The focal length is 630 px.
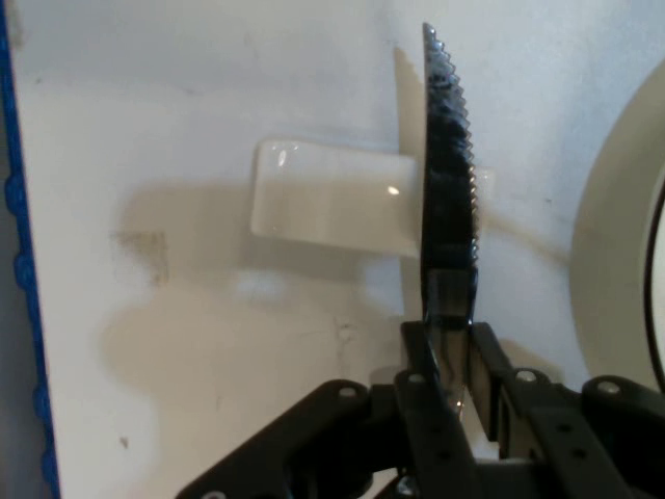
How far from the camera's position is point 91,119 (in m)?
0.209

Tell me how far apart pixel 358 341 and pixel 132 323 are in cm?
7.9

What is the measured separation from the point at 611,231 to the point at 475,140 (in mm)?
54

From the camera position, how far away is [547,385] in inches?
5.29

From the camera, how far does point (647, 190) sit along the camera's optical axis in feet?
0.669

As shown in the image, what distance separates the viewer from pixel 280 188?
19.6 centimetres

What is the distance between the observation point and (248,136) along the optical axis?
20.7cm

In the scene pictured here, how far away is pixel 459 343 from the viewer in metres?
0.174

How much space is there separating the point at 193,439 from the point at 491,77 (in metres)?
0.161

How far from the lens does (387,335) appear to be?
0.710 feet

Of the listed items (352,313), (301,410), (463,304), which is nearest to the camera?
(301,410)

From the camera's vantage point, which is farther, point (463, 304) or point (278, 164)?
point (278, 164)

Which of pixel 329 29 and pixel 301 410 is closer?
pixel 301 410

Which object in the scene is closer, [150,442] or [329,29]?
[329,29]

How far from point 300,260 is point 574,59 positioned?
10.8cm

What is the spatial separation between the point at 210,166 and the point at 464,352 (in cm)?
10.2

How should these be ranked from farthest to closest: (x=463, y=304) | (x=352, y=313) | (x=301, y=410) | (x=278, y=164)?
1. (x=352, y=313)
2. (x=278, y=164)
3. (x=463, y=304)
4. (x=301, y=410)

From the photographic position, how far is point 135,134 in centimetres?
20.9

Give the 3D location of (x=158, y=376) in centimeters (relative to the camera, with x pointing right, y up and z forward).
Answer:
(-6.2, -4.6, 22.4)

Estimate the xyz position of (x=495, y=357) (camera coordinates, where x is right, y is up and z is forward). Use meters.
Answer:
(0.040, -0.026, 0.154)

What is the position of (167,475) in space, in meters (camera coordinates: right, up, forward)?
(-0.060, -0.083, 0.231)

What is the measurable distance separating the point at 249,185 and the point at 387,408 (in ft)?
0.330

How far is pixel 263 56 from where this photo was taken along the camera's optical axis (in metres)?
0.203
